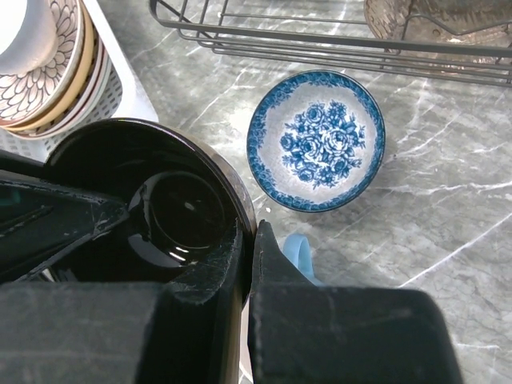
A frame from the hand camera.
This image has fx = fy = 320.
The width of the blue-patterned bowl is 11.8 cm.
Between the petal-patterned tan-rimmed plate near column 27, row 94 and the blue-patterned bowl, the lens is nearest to the blue-patterned bowl.
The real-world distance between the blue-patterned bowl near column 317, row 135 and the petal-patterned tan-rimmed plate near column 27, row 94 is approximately 38.2 cm.
